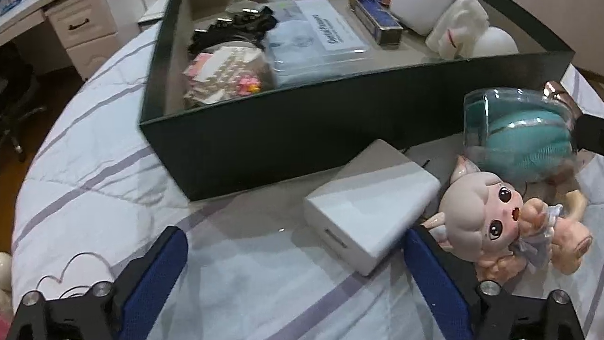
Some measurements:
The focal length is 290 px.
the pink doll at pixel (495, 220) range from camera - 84 millimetres.
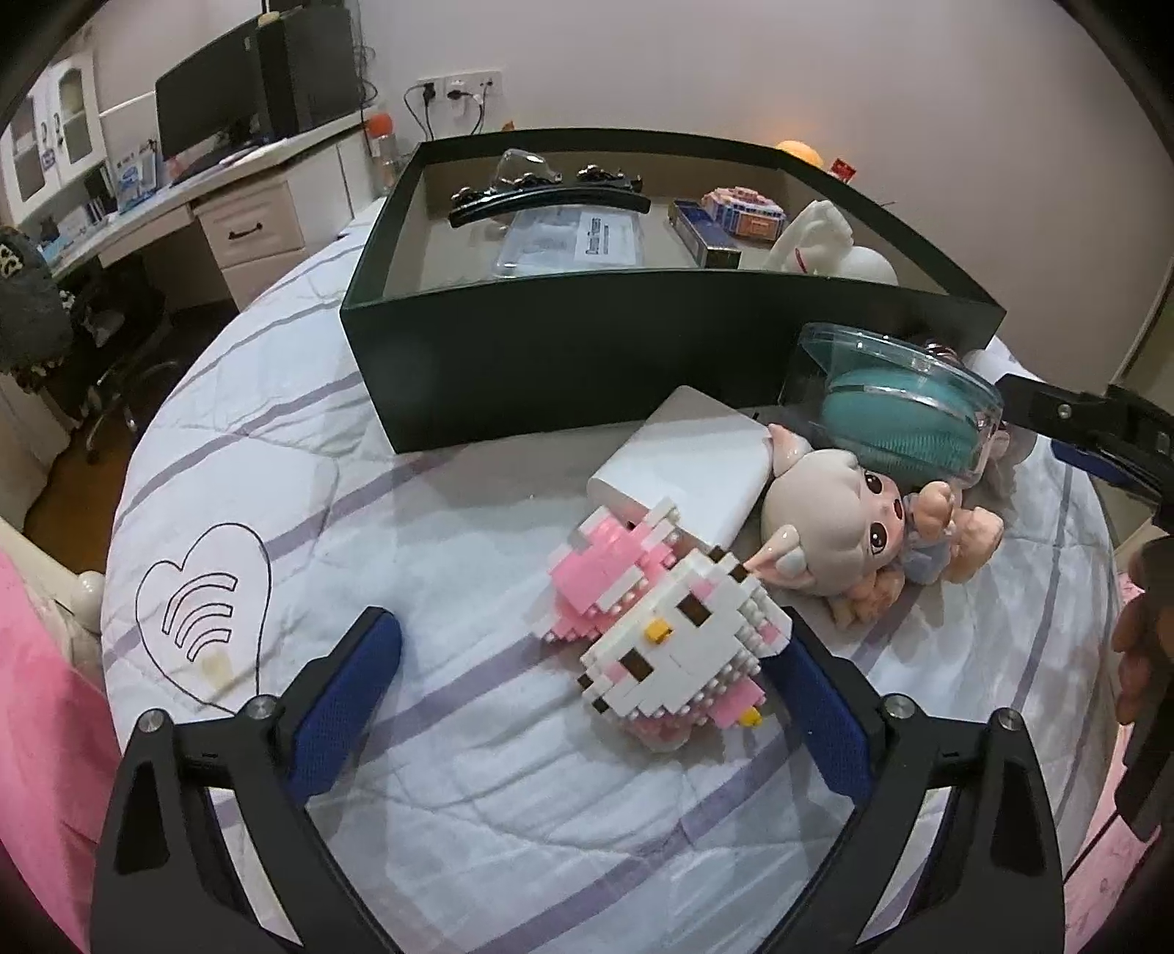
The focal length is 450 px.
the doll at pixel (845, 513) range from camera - 92 millimetres.
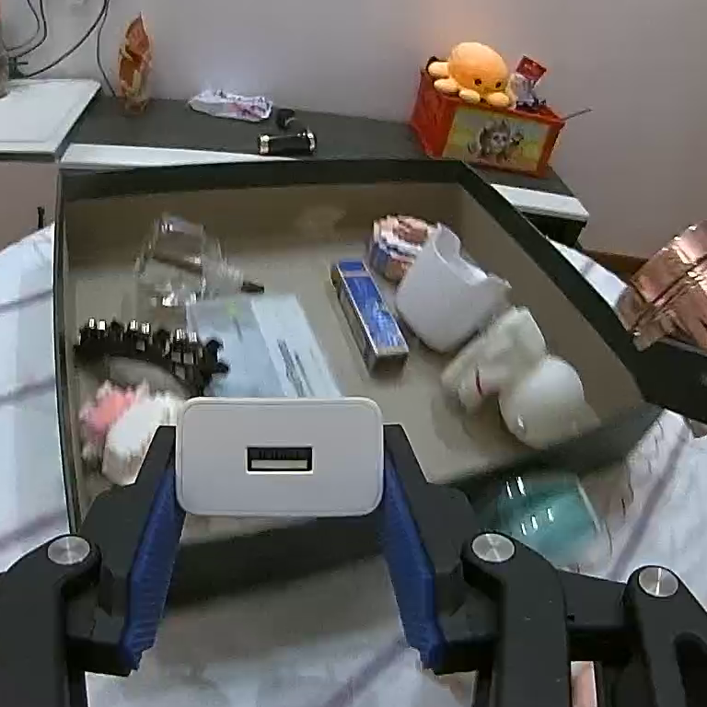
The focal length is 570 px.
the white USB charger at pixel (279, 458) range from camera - 98 millimetres.
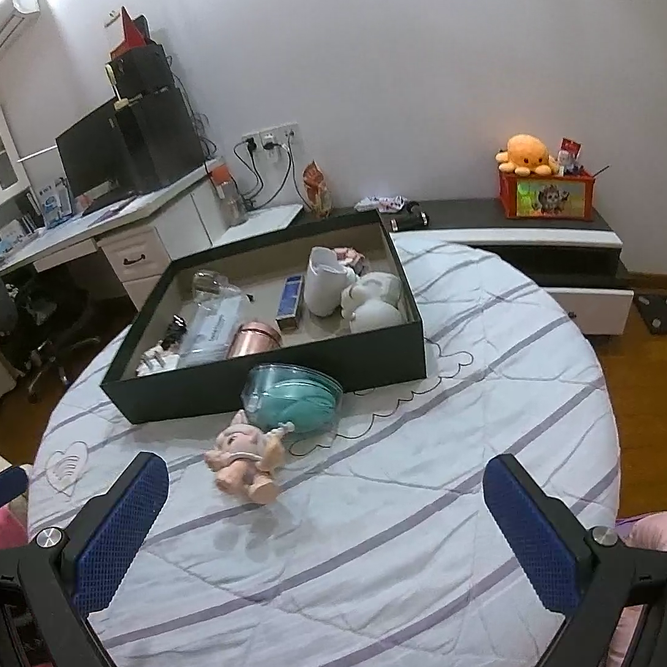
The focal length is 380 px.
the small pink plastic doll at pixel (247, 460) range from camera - 218 millimetres.
